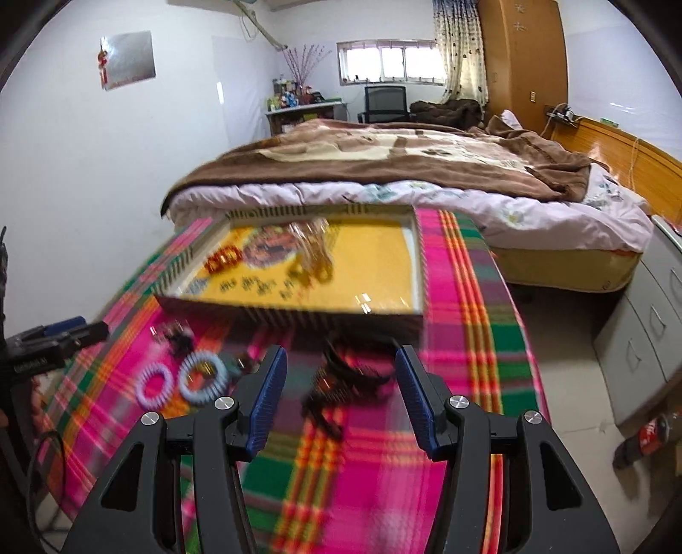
Prompt: What's the depth to the spot at (x=265, y=292)? Reply in plain English.
Response: Somewhere near 11.9 inches.

Prompt: How far would I have to move to get from the spot at (x=265, y=292) to the spot at (x=426, y=80) in a straight line? Reply in plain English.
Response: Somewhere around 116.2 inches.

Prompt: camera to the spot at (x=370, y=322) distance pls
Reply in plain English.
Response: Its depth is about 9.1 inches.

Prompt: Distance, the spot at (x=311, y=331) to the spot at (x=370, y=322)? Reply in plain English.
Response: Around 2.4 inches.

Prompt: How far into the scene is the spot at (x=129, y=398), counting from the camera? Reply in plain English.
Response: The spot at (x=129, y=398) sits about 7.7 inches away.

Prompt: Give an estimate of the distance between the spot at (x=463, y=390) and the spot at (x=129, y=398). Reply in plain English.
Response: They're about 13.1 inches apart.

Prompt: What's the depth to the spot at (x=426, y=80)? Reply in plain English.
Response: The spot at (x=426, y=80) sits about 79.6 inches away.

